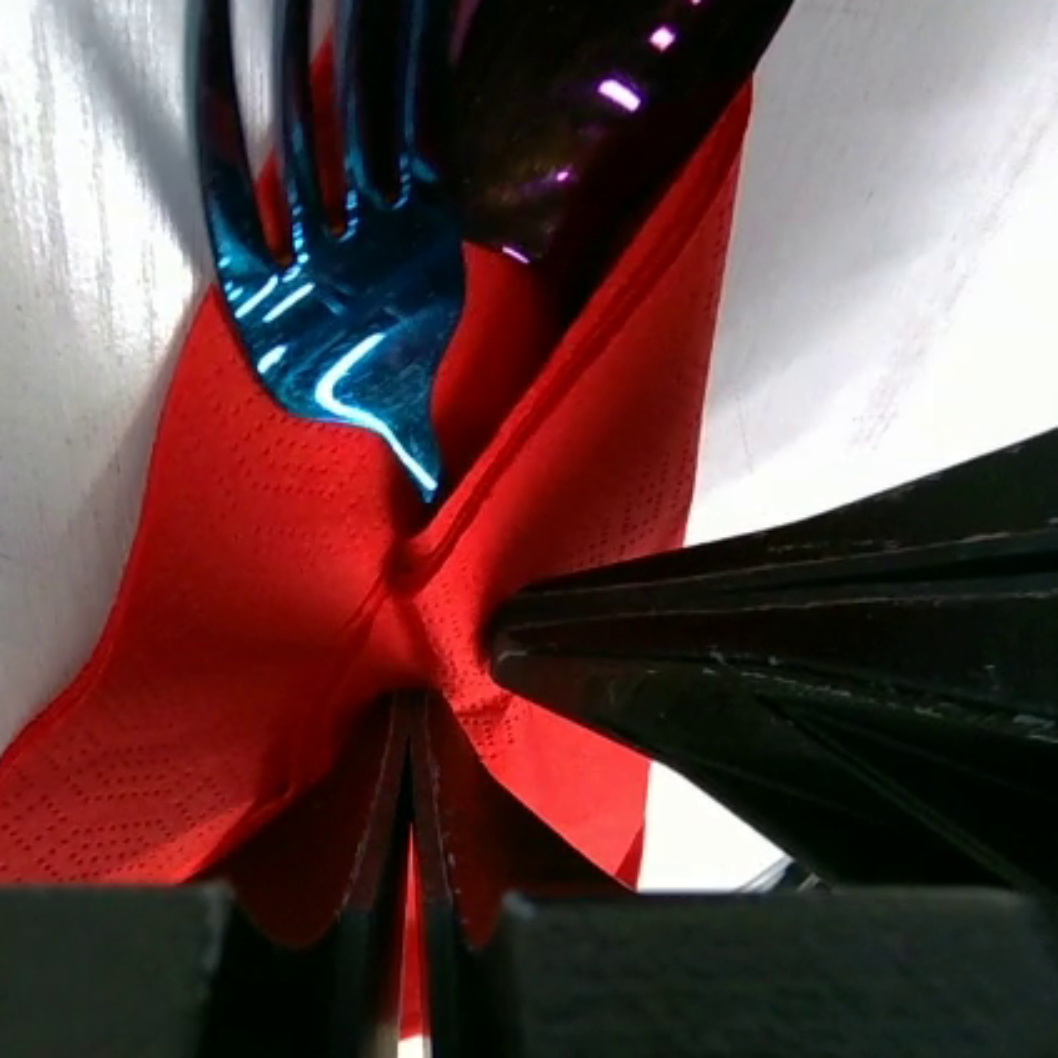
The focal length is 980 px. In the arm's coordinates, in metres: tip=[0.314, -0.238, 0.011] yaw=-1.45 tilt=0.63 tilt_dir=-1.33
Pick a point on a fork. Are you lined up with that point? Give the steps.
Fork: pixel (338, 283)
Where the gripper would land if lowered vertically: (369, 704)
Offset right in the image ≈ -0.007 m
Offset up in the image ≈ 0.075 m
Image right, in the arm's axes = (cos(yaw), sin(yaw)) = (cos(-1.45), sin(-1.45)) = (0.121, -0.993)
Image up, in the arm's axes = (-sin(yaw), cos(yaw)) = (0.993, 0.121)
Move = offset right × image right + offset up × image up = -0.007 × (0.121, -0.993) + 0.075 × (0.993, 0.121) = (0.074, 0.016) m
New position = tip + move = (0.314, -0.238) + (0.074, 0.016) = (0.388, -0.222) m
Length of the move = √(0.074² + 0.016²) = 0.076 m
Lined up (within 0.02 m)? 0.076 ≥ 0.02, so no
